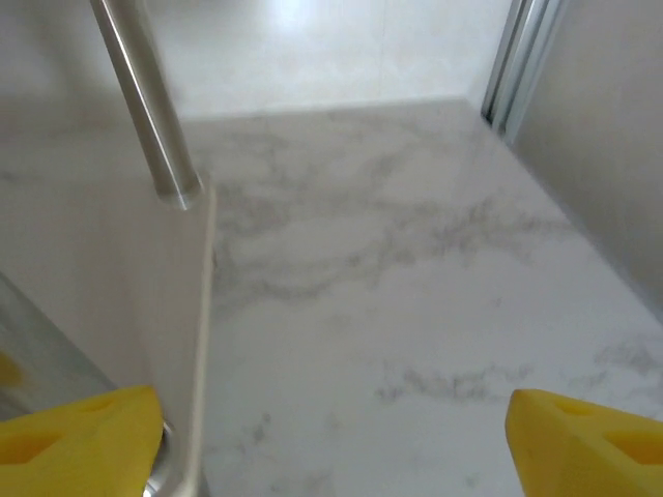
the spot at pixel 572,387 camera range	24.1 centimetres.
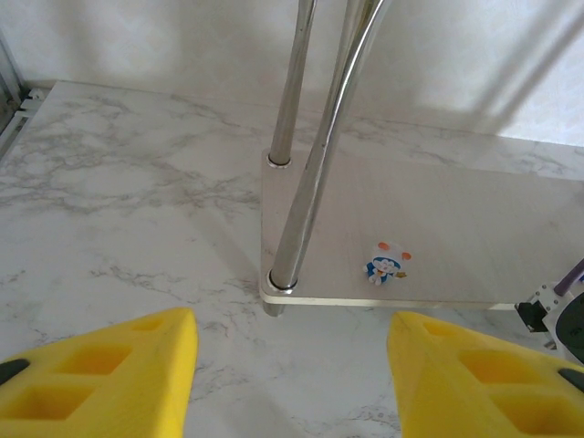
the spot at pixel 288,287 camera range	32.8 centimetres.
